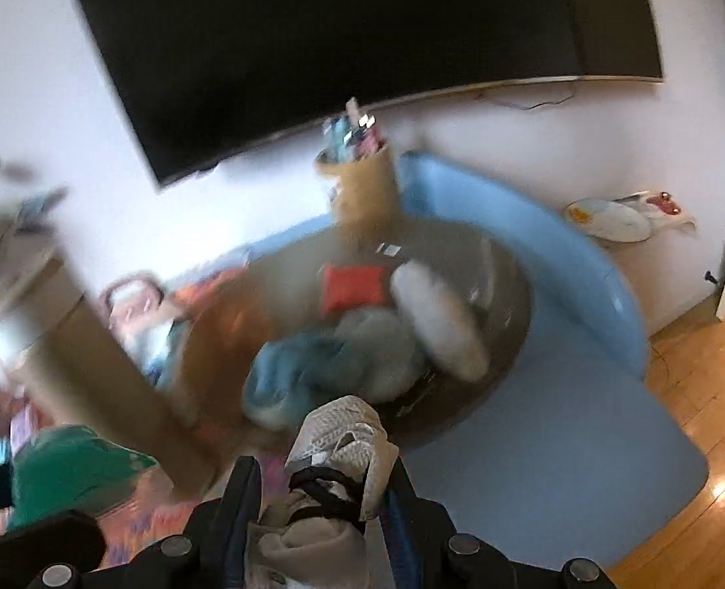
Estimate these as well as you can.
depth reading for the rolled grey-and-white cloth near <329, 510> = 0.09 meters
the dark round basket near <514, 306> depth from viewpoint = 0.28 meters
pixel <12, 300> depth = 0.16 meters
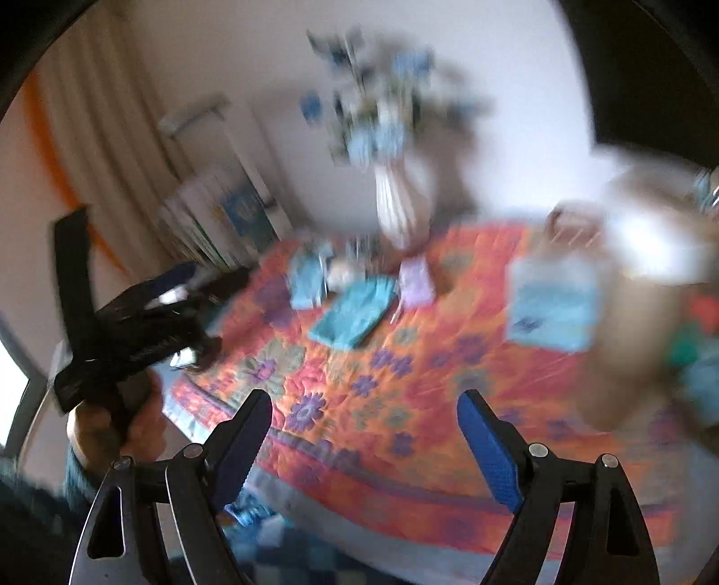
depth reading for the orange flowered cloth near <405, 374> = 0.31 meters
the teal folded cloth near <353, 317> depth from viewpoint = 0.41 meters
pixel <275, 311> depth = 0.51 meters
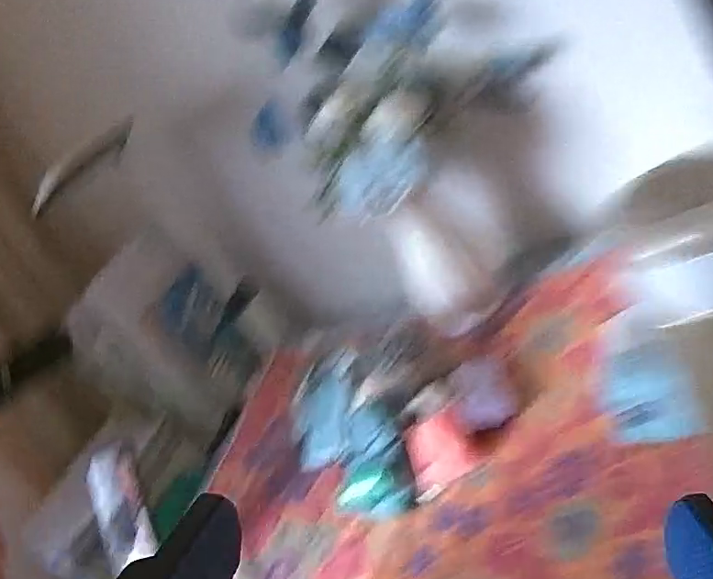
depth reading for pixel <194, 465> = 0.82 meters
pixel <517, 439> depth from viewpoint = 0.43 meters
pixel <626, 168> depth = 0.58 meters
